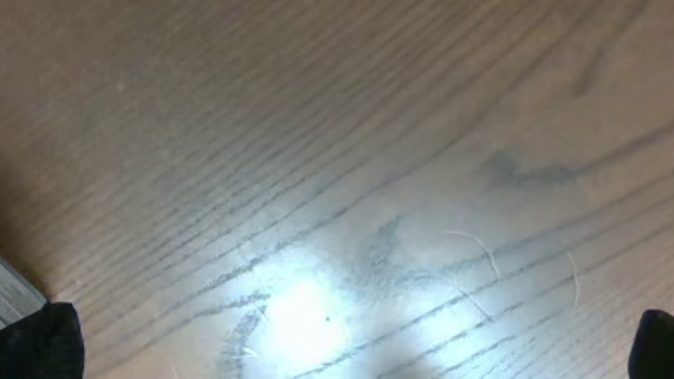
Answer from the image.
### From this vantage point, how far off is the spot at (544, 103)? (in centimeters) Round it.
25 cm, roughly.

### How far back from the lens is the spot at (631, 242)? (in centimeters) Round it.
Estimated at 27 cm.

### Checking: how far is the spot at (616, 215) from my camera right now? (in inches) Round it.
About 10 in from the camera.

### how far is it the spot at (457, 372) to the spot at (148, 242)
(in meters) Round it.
About 0.17 m, straight-line.

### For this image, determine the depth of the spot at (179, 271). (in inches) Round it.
The spot at (179, 271) sits about 10 in away.

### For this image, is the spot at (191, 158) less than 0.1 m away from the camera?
No.

